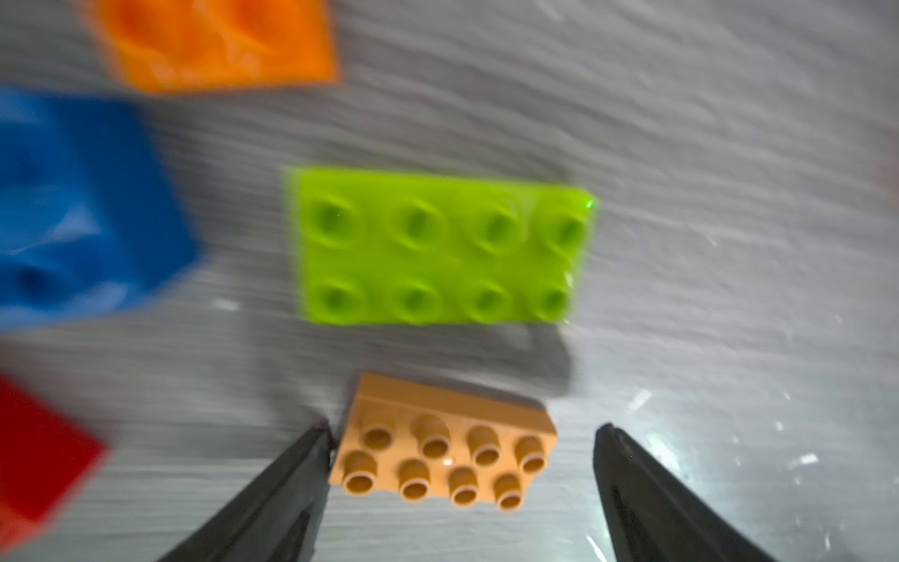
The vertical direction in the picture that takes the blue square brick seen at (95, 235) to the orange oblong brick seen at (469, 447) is down.
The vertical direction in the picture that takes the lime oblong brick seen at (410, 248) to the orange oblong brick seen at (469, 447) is down.
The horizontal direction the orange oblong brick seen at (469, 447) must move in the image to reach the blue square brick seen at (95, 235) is left.
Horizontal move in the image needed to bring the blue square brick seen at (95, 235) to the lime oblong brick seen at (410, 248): right.
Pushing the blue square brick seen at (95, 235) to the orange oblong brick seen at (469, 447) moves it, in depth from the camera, farther
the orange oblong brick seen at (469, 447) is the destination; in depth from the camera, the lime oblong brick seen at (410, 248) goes farther
